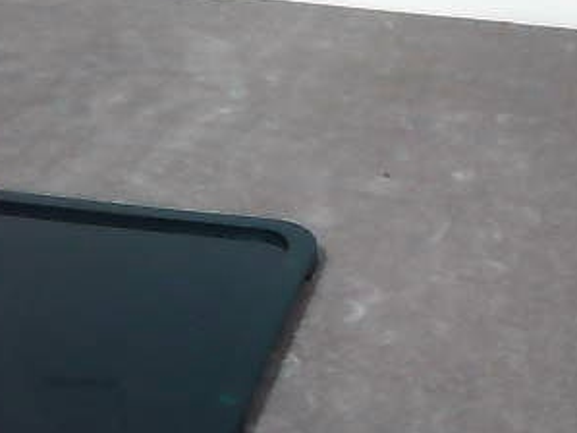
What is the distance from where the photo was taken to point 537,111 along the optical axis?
536 mm

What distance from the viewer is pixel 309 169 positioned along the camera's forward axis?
468mm

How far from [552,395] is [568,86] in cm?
32.1

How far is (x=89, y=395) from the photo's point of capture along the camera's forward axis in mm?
309

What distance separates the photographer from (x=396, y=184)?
453mm

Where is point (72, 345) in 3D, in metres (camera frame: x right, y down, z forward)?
(-0.079, 0.048, 0.335)

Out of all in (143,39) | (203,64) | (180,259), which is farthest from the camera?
(143,39)

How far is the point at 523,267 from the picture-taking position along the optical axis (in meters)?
0.381

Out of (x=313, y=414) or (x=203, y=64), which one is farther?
(x=203, y=64)

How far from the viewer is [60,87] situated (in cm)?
56.6

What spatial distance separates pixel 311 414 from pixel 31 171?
23.3 centimetres

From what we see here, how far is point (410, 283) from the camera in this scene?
1.222ft

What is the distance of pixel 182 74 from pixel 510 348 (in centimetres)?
33.2

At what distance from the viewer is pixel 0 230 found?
411mm

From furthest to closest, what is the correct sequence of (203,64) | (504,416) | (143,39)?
(143,39), (203,64), (504,416)

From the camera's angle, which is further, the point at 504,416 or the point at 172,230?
the point at 172,230

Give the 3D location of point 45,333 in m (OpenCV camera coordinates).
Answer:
(-0.090, 0.044, 0.342)

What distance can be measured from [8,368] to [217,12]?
17.22 inches

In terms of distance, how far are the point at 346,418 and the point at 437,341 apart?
2.24 inches

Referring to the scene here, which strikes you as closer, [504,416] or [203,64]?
[504,416]

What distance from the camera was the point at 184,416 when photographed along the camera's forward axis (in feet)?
0.978

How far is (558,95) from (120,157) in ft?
0.913

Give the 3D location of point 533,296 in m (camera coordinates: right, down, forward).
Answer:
(0.104, 0.034, 0.361)
